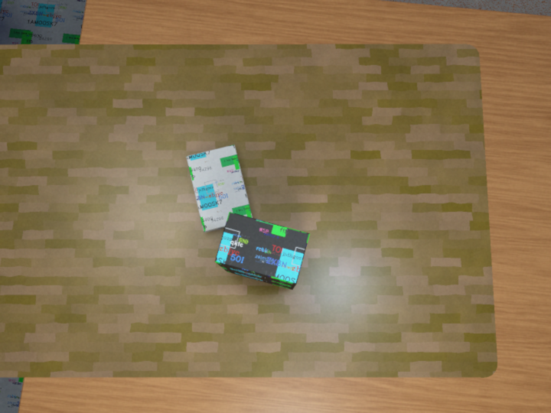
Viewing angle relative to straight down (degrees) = 10
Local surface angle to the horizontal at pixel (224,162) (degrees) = 0
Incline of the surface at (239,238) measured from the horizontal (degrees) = 0
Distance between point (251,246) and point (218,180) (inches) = 7
